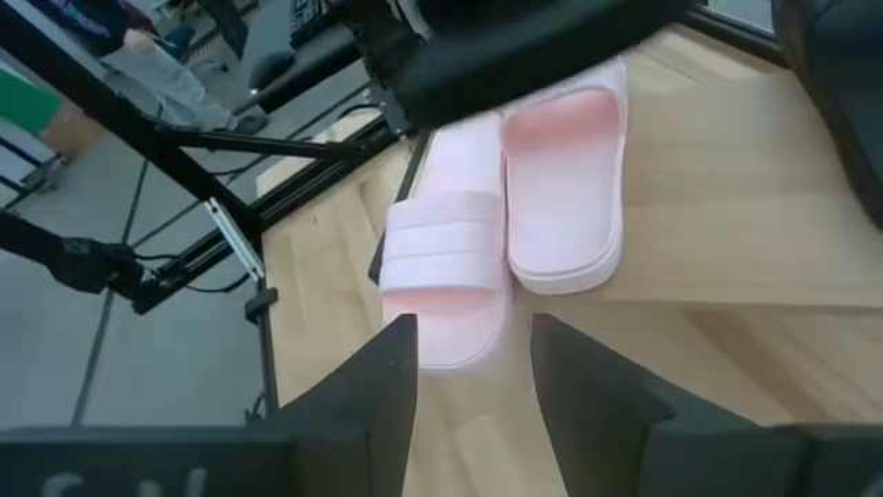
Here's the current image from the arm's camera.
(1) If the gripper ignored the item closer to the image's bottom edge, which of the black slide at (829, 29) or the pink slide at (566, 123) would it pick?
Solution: the black slide
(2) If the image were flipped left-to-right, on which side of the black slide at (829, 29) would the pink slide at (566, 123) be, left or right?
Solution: right
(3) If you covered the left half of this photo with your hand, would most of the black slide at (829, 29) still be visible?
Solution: yes
